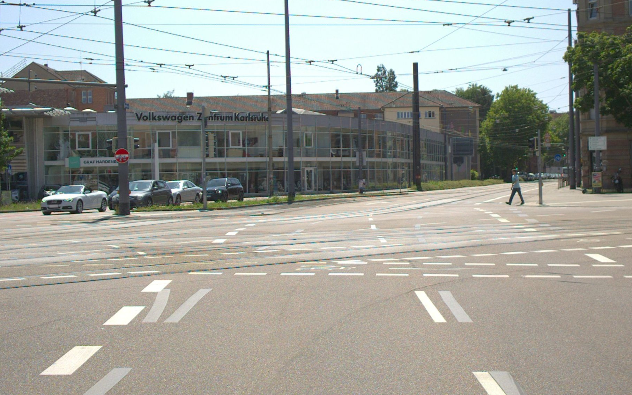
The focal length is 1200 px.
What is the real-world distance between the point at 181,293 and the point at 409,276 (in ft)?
12.3

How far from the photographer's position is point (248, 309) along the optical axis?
13.4 metres

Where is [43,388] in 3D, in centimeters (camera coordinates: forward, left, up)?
(885, 202, -140)

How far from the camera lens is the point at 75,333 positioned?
1170cm

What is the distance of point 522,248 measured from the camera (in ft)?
72.1

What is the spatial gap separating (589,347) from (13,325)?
5.70m

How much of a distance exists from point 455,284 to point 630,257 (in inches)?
216

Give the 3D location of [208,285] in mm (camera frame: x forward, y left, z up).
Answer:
(15882, 1433, -1163)

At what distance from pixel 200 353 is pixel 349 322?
238cm

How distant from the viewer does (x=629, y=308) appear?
1366 centimetres

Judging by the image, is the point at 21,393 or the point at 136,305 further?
the point at 136,305

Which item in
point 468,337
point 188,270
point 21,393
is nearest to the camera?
point 21,393

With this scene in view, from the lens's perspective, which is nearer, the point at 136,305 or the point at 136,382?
the point at 136,382

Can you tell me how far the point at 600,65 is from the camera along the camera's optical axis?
73762mm

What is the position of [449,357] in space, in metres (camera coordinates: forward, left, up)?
(10.17, -1.14, -1.35)

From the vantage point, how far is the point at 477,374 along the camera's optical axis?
9386 mm

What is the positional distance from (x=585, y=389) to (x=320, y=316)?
461 cm

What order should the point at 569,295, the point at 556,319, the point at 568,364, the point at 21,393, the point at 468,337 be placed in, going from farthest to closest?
the point at 569,295, the point at 556,319, the point at 468,337, the point at 568,364, the point at 21,393

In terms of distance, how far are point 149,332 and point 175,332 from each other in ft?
0.82

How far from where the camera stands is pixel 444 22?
34639 millimetres

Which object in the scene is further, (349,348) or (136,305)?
(136,305)

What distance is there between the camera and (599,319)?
41.6ft

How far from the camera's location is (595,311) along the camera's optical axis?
1333cm
